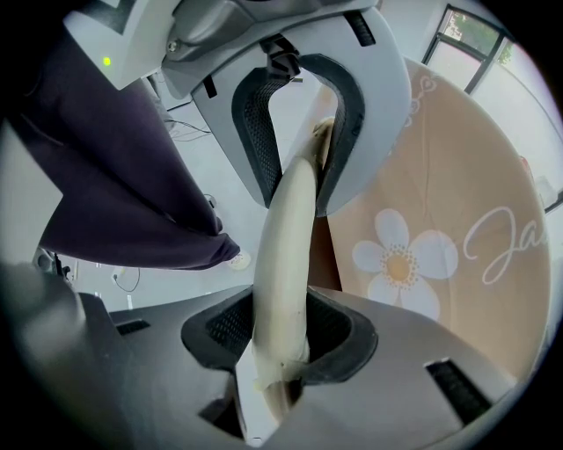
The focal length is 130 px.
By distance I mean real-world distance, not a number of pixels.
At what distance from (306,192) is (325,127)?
0.071m

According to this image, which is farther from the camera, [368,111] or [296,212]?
[296,212]

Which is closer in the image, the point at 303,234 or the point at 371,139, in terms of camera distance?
the point at 371,139

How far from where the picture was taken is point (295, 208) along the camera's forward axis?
0.294 ft

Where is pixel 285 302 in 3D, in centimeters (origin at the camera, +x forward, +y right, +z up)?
(7.1, 0.2, -4.8)

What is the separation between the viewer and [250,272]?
0.676 meters

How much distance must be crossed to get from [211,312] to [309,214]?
3.34 inches

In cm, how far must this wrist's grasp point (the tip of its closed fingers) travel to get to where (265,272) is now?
3.3

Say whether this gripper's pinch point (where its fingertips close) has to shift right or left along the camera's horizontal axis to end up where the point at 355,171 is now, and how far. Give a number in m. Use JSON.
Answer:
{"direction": "right", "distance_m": 0.049}

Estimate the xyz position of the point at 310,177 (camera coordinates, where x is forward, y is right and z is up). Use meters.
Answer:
(0.096, 0.022, 0.034)

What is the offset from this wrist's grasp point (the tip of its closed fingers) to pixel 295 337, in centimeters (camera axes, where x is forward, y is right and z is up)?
(-4.1, 1.5, -1.7)

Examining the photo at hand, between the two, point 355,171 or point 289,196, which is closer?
point 355,171

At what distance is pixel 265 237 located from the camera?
91 mm

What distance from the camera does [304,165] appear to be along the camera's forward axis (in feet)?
0.316

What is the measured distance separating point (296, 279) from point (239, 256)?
63.2 centimetres

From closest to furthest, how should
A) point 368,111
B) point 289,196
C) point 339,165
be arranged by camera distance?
point 368,111 < point 339,165 < point 289,196

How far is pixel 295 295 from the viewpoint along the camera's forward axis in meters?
0.074

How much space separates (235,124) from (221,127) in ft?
0.037

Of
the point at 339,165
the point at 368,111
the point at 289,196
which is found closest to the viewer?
the point at 368,111

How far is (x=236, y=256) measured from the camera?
0.644 meters

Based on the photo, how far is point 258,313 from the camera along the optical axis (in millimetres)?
75

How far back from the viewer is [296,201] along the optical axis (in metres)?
0.091

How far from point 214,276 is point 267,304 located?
2.496 ft

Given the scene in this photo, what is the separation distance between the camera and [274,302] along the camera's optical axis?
0.072m

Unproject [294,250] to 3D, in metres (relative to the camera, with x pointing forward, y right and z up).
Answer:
(0.082, 0.007, -0.017)
